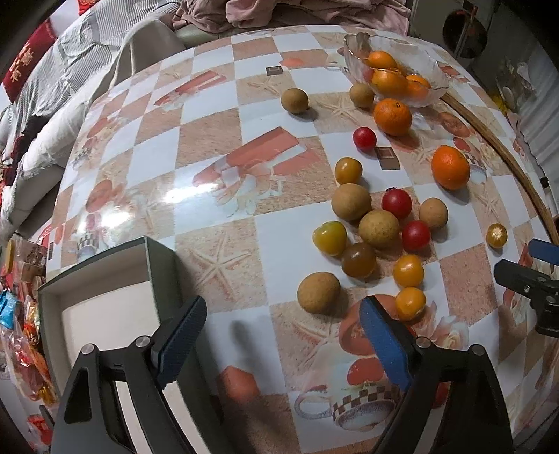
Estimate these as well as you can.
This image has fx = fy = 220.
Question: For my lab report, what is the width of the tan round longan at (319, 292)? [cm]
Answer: Somewhere near 2.5 cm.

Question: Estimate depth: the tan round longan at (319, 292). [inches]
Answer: 4.6 in or so.

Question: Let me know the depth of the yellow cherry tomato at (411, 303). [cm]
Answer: Its depth is about 11.1 cm.

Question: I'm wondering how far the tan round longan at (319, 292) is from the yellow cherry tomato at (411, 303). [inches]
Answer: About 2.4 in apart.

